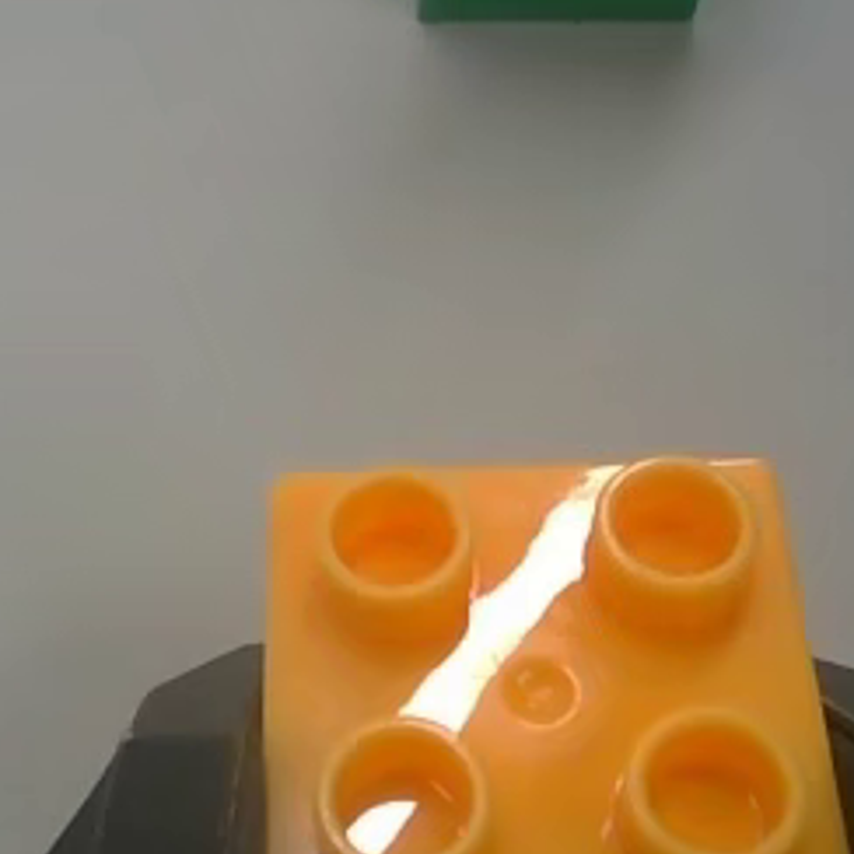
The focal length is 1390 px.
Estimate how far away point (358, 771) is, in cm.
7.5
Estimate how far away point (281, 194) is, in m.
0.142
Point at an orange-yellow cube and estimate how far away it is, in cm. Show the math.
Location: (554, 845)
Edges: (269, 788), (828, 767)
Size in pixels = √((828 − 269)² + (788 − 767)²) = 559 px
Real size ≈ 3.2 cm
Depth = focal length × real size / size in pixels = 1390 × 3.2 / 559 = 8.0 cm
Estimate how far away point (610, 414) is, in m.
0.130
